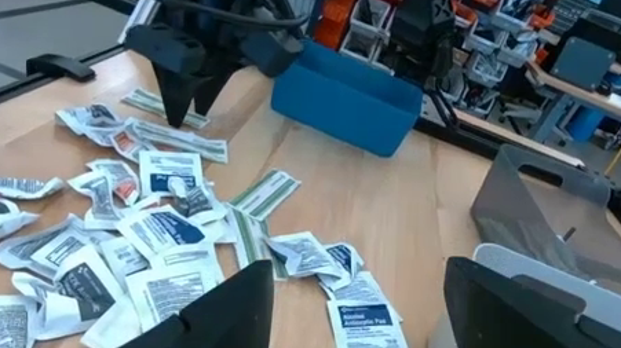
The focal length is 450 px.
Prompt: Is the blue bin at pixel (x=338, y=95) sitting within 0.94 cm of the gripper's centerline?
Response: No.

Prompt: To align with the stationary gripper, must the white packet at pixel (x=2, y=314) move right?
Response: Yes.

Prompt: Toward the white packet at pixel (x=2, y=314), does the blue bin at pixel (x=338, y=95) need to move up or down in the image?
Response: down

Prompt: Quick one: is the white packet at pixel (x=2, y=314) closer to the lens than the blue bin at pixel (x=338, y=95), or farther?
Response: closer

